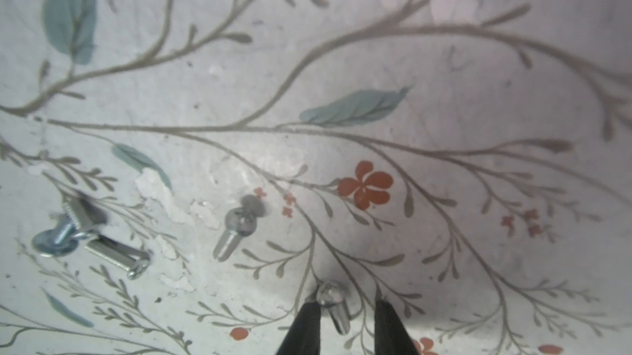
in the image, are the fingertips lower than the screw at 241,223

Yes.

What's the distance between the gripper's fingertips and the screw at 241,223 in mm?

~52mm.

